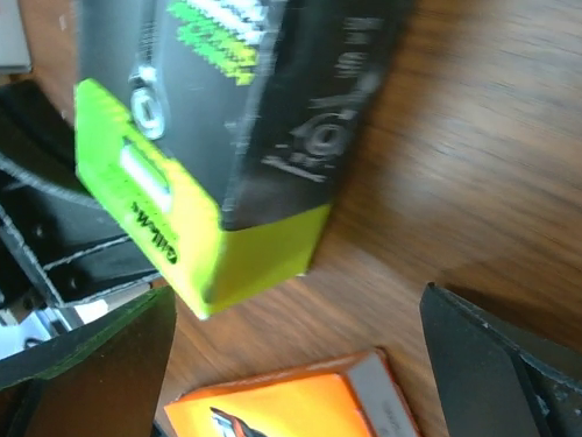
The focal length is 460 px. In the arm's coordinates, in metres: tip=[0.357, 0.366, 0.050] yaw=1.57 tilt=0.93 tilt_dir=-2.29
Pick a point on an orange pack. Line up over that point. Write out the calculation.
Orange pack: at (321, 436)
Going straight down, the gripper lands at: (362, 267)
Offset right in the image ≈ -0.002 m
Offset up in the image ≈ -0.067 m
Image right, in the arm's axes = (cos(yaw), sin(yaw)) = (cos(1.57), sin(1.57)) = (0.001, 1.000)
Image up, in the arm's axes = (-sin(yaw), cos(yaw)) = (-1.000, 0.001)
Move = offset right × image right + offset up × image up = -0.002 × (0.001, 1.000) + (-0.067) × (-1.000, 0.001) = (0.067, -0.002) m
Target = tip + move = (0.357, 0.366) + (0.067, -0.002) = (0.424, 0.364) m
Length of the move = √(0.067² + (-0.002)²) = 0.067 m
Already lined up (within 0.02 m)? 0.067 ≥ 0.02, so no
